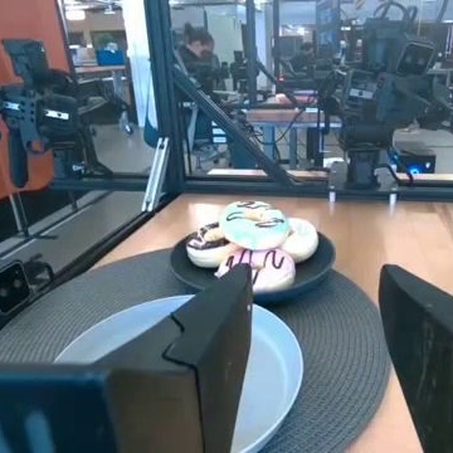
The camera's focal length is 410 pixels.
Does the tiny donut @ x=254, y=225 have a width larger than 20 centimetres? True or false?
False.
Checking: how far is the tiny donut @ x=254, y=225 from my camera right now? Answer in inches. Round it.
18 inches.
